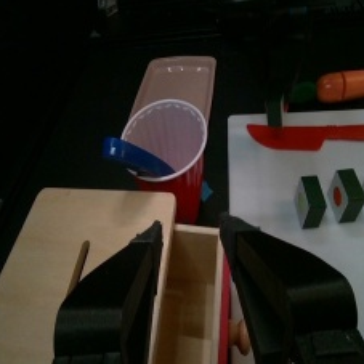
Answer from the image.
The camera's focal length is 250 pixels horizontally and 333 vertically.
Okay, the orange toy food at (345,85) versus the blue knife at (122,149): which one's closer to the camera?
Looks like the blue knife.
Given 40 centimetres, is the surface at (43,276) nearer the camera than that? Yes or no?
yes
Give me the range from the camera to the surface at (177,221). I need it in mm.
Looks like 283 millimetres.
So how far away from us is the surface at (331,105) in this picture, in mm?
That's 399 millimetres.
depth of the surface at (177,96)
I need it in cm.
It's roughly 47.0 centimetres from the lens.
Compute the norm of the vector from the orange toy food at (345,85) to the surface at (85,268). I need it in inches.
Best guess: 16.1 inches.
